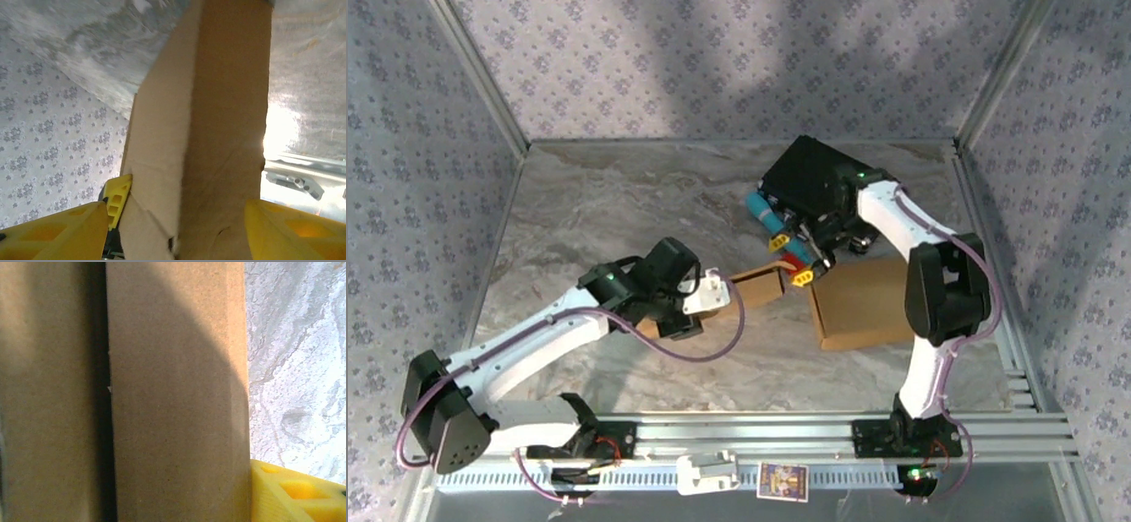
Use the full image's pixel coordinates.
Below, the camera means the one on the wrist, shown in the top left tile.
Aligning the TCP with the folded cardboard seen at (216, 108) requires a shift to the right.
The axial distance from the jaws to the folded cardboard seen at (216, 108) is 4 cm.
